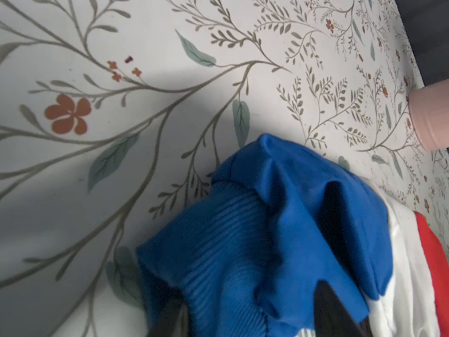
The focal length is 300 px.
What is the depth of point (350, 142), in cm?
27.5
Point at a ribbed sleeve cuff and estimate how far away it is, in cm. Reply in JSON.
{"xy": [226, 267], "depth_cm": 10.2}
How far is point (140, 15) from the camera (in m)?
0.145
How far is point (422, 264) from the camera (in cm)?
21.3
